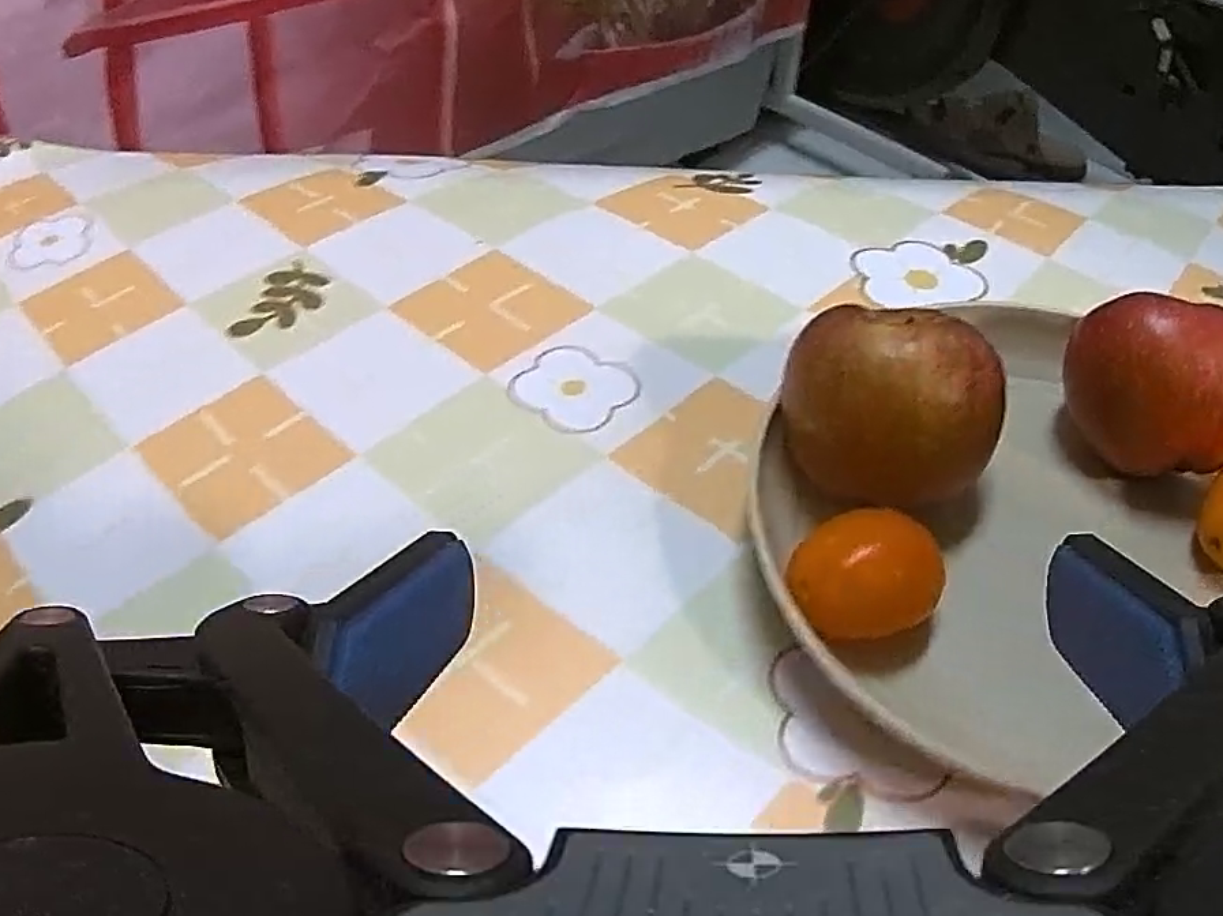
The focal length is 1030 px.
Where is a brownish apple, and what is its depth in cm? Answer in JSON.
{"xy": [893, 404], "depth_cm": 27.2}
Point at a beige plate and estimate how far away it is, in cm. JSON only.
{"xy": [995, 588], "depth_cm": 28.7}
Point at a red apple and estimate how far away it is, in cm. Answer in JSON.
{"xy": [1166, 383], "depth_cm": 29.8}
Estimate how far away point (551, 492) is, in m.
0.302
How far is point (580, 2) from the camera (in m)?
1.011
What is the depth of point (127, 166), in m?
0.421
